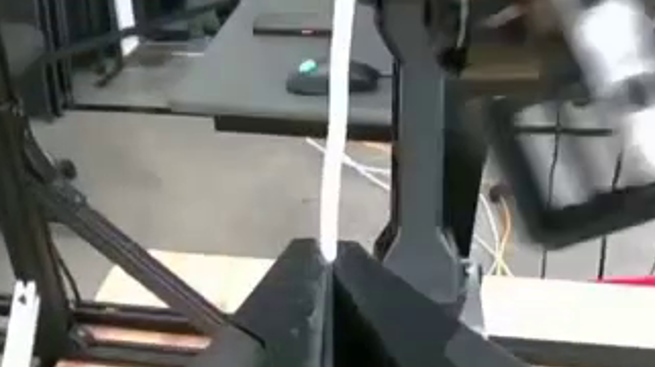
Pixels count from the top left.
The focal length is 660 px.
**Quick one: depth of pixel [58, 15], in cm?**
That's 264.8 cm.

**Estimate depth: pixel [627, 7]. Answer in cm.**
It's about 12.1 cm away.

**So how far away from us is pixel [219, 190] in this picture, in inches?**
Roughly 92.4 in.

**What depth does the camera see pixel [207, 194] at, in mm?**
Pixel [207, 194] sits about 2321 mm away.

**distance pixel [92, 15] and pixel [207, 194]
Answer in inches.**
That's roughly 46.5 in.

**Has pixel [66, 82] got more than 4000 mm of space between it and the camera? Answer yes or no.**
no

